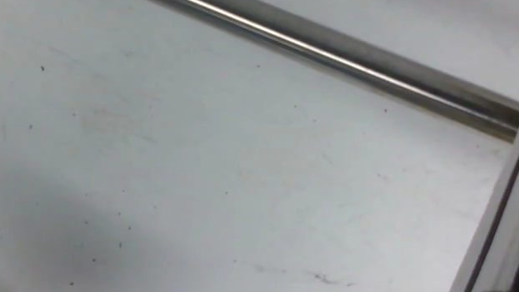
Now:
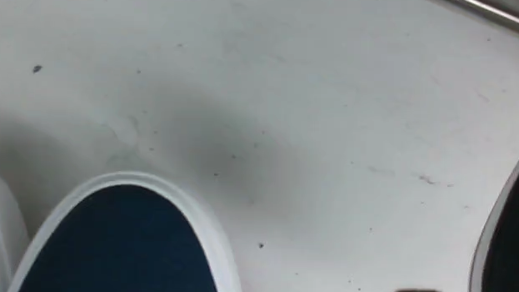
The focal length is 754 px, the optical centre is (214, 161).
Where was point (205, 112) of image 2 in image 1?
[59, 206]
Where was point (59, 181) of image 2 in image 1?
out of view
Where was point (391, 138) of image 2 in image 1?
[279, 231]
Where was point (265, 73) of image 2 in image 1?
[130, 156]
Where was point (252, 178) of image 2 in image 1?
[116, 285]
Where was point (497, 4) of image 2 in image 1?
[392, 70]
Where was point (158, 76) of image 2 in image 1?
[3, 164]
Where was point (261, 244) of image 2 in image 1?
out of view
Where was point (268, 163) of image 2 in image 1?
[135, 265]
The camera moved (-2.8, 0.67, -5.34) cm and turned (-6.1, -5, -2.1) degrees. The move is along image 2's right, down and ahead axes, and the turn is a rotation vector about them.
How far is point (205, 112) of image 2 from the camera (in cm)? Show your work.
In image 1: (59, 206)
Lens distortion: small
Corrected for the turn = (59, 206) rotated by (6.1, 5, 2.1) degrees = (127, 121)
Shift in x = 127 - 205 = -78 px
Pixels from centre = 127 - 214 = -87 px
Depth = (focal length × move right - pixels from centre × move ahead) / shift = (754 × (-2.8) - (-87) × (-5.34)) / (-78) = (-2111.2 - 464.58) / (-78) = -2575.78 / (-78) = 33.0 cm
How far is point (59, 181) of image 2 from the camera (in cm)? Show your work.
In image 1: out of view, so can't triangulate
Depth ≈ 33.8 cm
